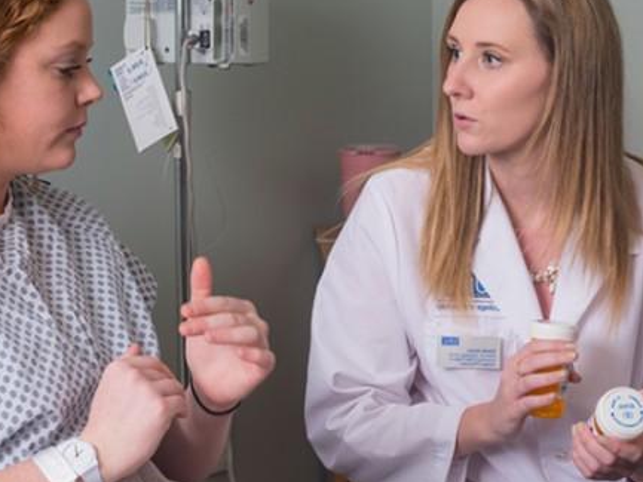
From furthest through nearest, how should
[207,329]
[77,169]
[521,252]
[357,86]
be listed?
[357,86] > [77,169] > [521,252] > [207,329]

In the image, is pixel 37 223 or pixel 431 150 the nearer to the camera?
pixel 37 223

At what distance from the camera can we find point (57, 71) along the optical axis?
1.85 m

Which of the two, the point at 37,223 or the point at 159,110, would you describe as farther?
the point at 159,110

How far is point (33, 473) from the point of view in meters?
1.69

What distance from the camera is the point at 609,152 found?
228 cm

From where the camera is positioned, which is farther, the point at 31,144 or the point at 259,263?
the point at 259,263

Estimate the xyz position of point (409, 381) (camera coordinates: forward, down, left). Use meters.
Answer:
(2.28, 0.19, -0.12)

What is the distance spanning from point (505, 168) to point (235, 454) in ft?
4.14

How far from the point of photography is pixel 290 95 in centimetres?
344

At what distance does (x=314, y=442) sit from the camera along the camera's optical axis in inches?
91.1

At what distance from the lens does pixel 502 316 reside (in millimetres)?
2250

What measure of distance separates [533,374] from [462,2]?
0.59 meters

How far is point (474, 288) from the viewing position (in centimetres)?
227

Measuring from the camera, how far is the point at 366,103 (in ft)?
11.9

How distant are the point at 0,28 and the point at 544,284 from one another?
0.85 m

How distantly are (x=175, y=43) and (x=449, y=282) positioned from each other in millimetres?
842

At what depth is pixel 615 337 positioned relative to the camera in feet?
7.32

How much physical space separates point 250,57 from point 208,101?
306 millimetres

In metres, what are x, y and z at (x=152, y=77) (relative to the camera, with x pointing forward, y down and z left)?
(2.53, -0.24, 0.25)

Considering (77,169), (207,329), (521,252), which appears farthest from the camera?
(77,169)

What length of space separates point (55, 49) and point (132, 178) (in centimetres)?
126

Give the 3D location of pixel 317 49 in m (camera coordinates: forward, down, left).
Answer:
(3.50, -0.40, 0.01)
